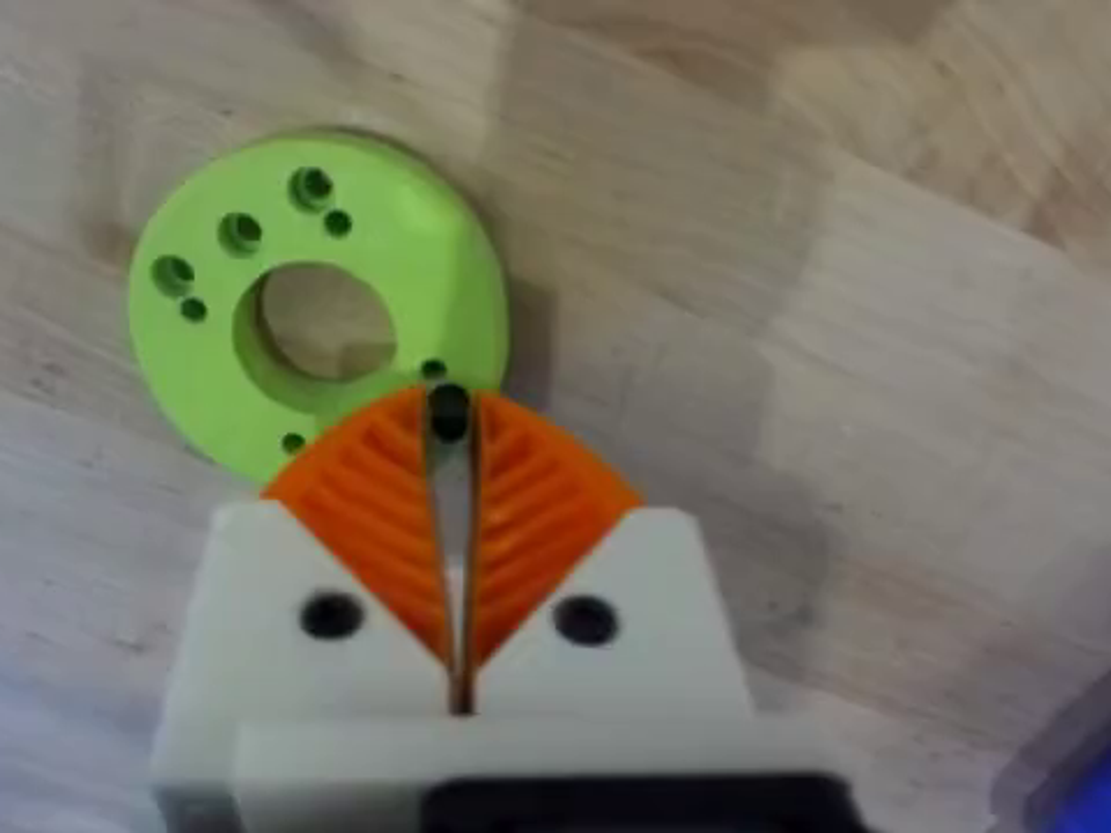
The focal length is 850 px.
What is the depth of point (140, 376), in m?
0.23
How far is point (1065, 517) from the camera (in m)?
0.23
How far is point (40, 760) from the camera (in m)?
0.29
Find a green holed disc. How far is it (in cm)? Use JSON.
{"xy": [315, 197], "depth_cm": 19.4}
